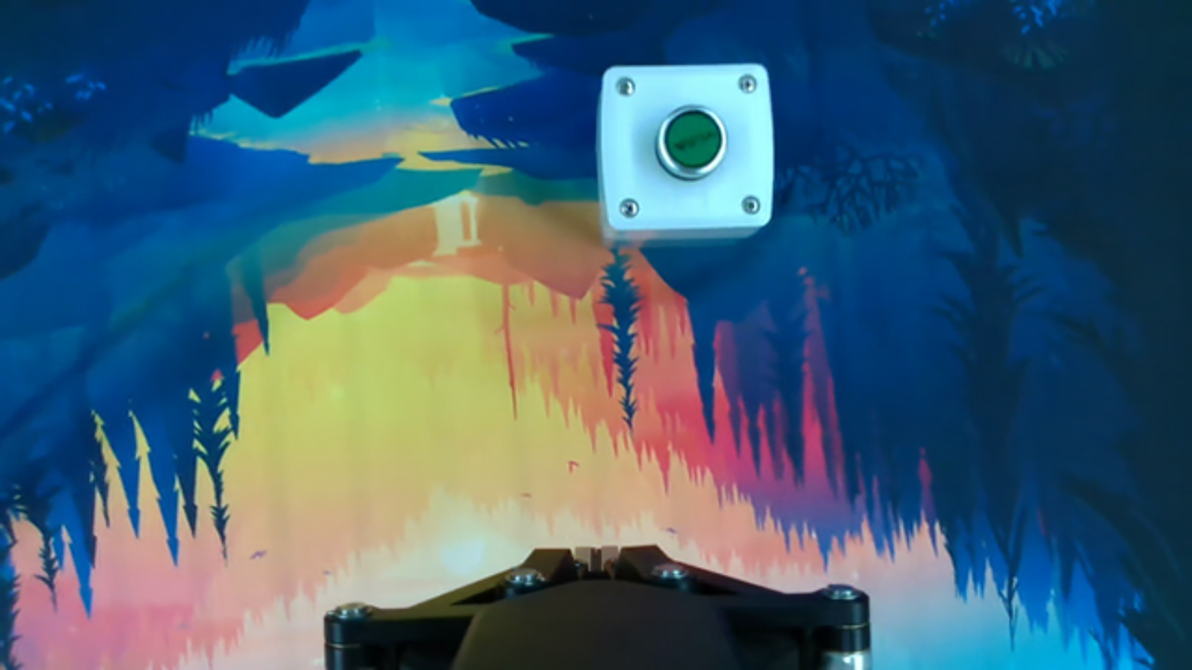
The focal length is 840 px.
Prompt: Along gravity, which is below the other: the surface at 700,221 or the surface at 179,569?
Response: The surface at 179,569 is lower.

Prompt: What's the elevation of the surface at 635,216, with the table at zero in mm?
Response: Its height is 70 mm.

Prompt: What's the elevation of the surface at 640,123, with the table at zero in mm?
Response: It's 72 mm up.

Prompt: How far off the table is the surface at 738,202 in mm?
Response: Its height is 70 mm.

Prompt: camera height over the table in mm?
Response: It's 428 mm up.

